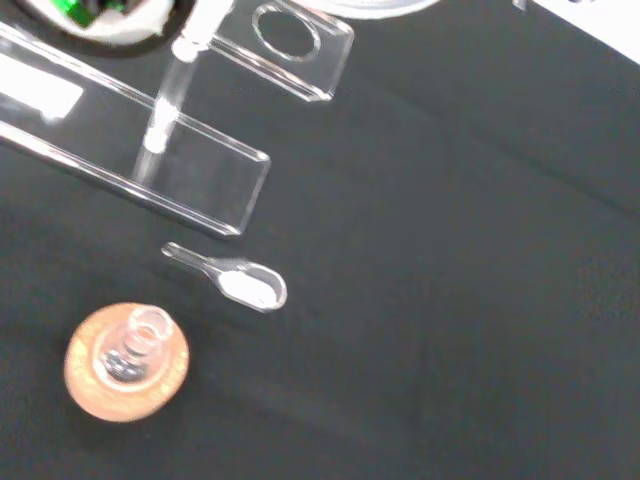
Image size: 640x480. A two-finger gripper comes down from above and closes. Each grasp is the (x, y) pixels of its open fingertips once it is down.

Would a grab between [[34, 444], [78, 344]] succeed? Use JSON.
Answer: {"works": false, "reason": "slips"}

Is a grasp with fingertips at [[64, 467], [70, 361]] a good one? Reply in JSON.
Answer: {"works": false, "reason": "finger_hits_object"}

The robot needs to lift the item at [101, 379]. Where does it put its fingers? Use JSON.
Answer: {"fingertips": [[93, 305], [195, 358]]}

